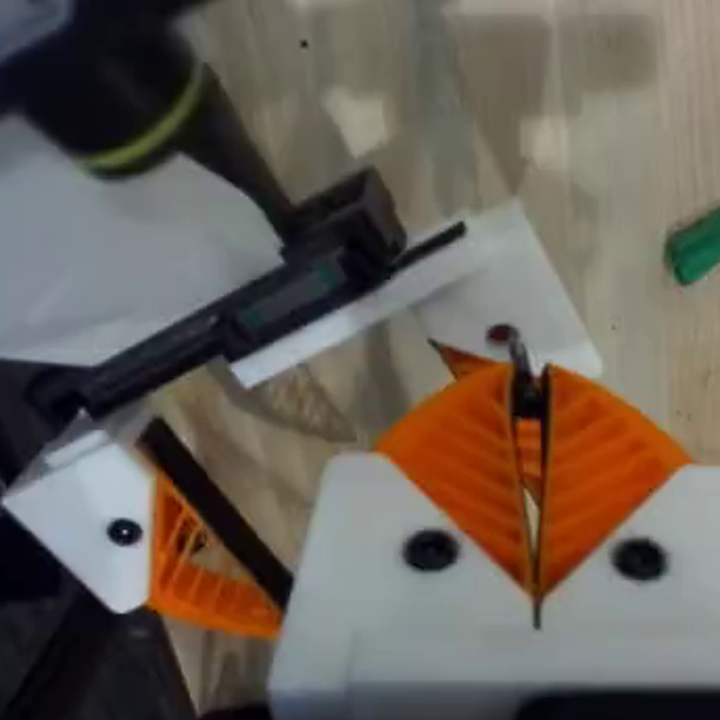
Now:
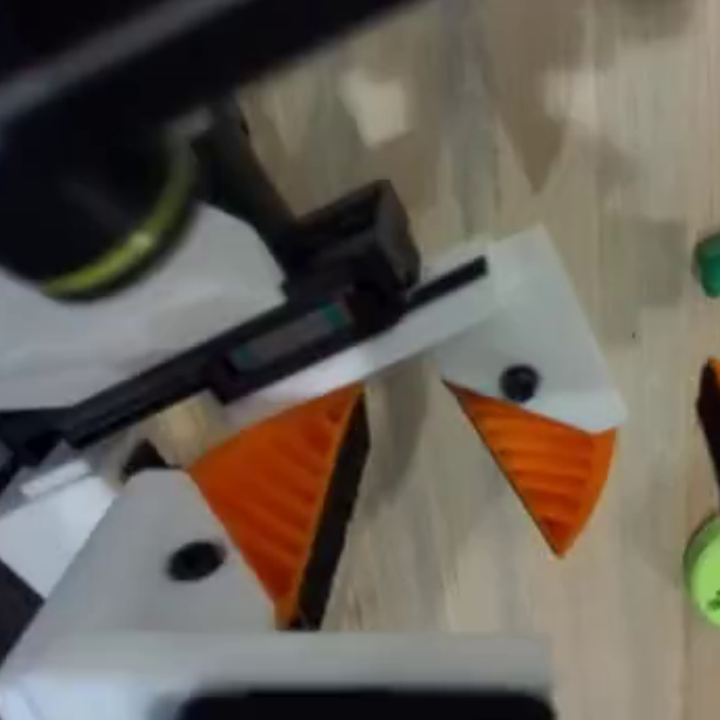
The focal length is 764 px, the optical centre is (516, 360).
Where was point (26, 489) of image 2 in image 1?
[49, 458]
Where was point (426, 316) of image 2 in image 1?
[411, 274]
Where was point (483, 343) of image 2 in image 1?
[465, 302]
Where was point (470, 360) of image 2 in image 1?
[453, 319]
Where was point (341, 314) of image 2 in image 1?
[334, 273]
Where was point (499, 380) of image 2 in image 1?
[485, 339]
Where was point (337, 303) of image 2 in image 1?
[330, 264]
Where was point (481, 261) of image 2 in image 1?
[460, 226]
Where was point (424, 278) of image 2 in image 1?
[409, 246]
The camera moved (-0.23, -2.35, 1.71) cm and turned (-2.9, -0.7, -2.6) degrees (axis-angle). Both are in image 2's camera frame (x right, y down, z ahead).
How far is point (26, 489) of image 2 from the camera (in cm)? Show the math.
In image 1: (49, 458)
Lens distortion: small
Corrected for the turn = (49, 458) rotated by (2.9, 0.7, 2.6) degrees = (61, 398)
Shift in y = 398 - 489 = -91 px
Pixels from centre = 398 - 360 = 38 px
Depth = (focal length * move down - pixels from centre * move ahead) / shift = (764 * (-2.35) - 38 * 1.71) / (-91) = (-1795.4 - 64.98) / (-91) = -1860.38 / (-91) = 20.4 cm
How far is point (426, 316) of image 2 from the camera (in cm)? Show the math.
In image 1: (411, 274)
Lens distortion: small
Corrected for the turn = (411, 274) rotated by (2.9, 0.7, 2.6) degrees = (425, 230)
Shift in y = 230 - 316 = -86 px
Pixels from centre = 230 - 360 = -130 px
Depth = (focal length * move down - pixels from centre * move ahead) / shift = (764 * (-2.35) - (-130) * 1.71) / (-86) = (-1795.4 - (-222.3)) / (-86) = -1573.1 / (-86) = 18.3 cm
